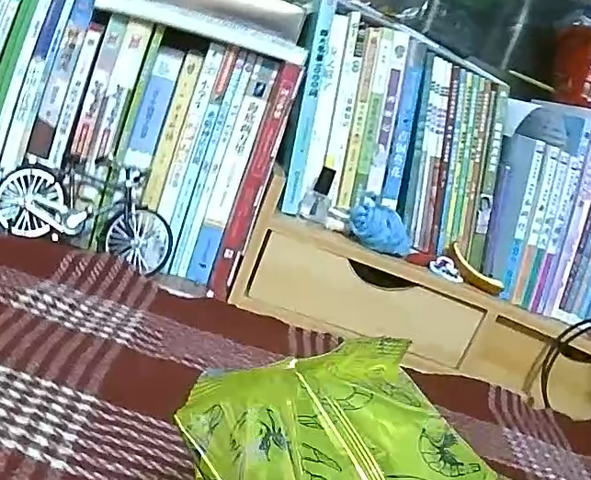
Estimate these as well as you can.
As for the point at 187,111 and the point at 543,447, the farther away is the point at 187,111.
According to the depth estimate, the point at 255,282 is 64 centimeters from the camera.
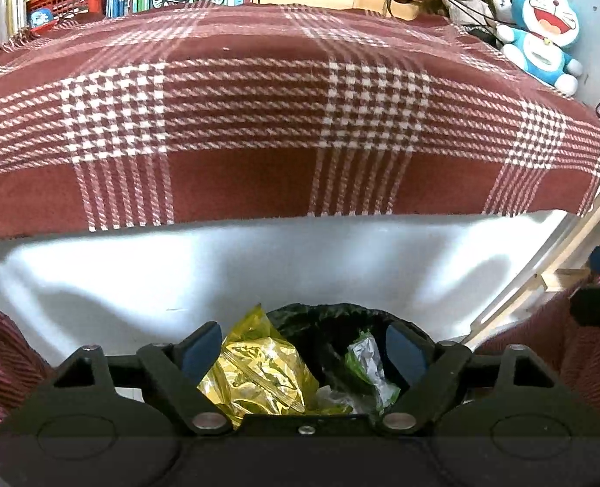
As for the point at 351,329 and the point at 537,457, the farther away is the point at 351,329.
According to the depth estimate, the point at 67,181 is 22 centimeters from the camera.
